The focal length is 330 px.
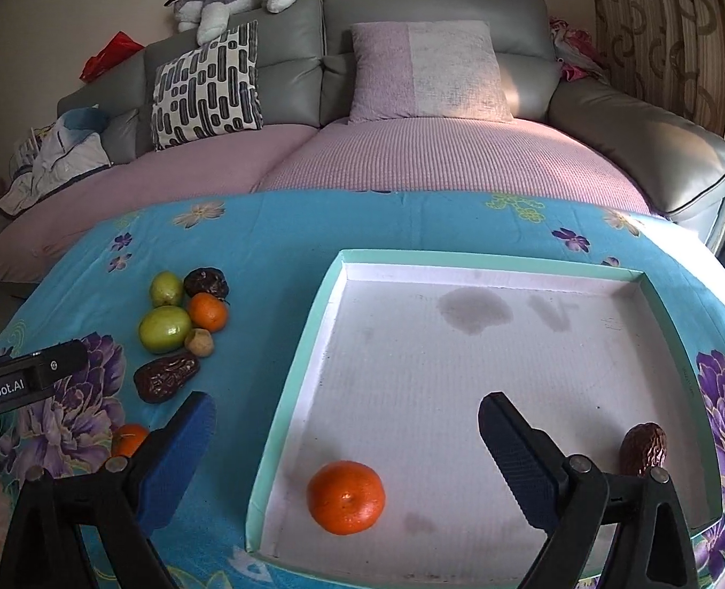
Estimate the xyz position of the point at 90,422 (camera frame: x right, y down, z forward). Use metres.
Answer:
(-0.224, 0.105, 0.185)

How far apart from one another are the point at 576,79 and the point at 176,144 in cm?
126.0

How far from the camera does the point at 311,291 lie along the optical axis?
0.287 m

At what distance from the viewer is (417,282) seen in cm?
27.5

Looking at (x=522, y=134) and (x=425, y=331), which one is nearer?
(x=425, y=331)

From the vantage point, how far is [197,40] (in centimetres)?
77.9

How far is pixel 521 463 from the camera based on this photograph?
0.076 m

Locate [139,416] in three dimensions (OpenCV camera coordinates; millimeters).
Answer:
(-169, 93, 195)

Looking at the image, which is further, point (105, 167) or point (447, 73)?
point (105, 167)

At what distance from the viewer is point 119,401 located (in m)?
0.203

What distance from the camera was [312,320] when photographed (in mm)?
220

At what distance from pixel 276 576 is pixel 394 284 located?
0.762 feet

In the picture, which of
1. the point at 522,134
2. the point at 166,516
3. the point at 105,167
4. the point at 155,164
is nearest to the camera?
the point at 166,516

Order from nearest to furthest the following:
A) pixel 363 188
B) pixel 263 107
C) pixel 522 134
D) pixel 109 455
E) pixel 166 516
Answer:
pixel 166 516 → pixel 109 455 → pixel 363 188 → pixel 522 134 → pixel 263 107

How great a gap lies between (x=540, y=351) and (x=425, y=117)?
65.1cm

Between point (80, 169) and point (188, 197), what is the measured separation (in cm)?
97.8

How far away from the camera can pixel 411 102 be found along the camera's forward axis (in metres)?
0.672

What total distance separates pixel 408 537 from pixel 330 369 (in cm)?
12.2

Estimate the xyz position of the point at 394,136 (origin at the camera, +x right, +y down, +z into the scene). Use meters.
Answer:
(0.064, -0.310, 0.588)

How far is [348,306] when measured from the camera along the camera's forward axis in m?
0.263

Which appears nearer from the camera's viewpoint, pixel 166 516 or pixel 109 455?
pixel 166 516

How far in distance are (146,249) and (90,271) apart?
0.102m

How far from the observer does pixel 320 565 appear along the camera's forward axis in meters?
0.127
